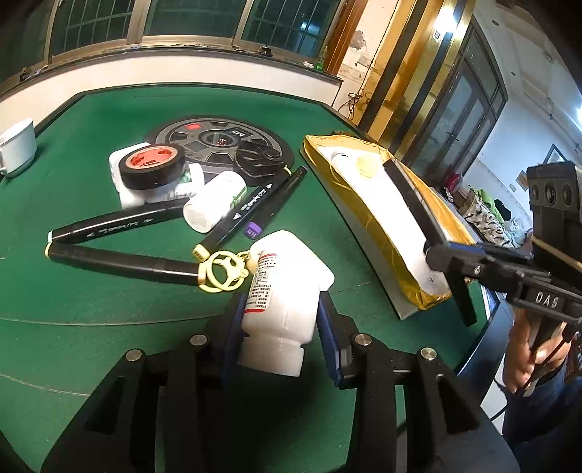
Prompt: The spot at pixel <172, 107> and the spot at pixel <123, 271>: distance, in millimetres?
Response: 384

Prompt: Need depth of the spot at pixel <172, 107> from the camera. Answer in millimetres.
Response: 357

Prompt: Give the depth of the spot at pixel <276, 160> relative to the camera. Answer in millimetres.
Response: 250

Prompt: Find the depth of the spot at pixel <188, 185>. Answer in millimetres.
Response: 177

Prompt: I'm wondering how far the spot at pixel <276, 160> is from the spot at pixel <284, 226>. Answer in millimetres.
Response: 88

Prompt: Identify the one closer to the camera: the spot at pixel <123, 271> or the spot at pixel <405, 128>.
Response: spot at pixel <123, 271>

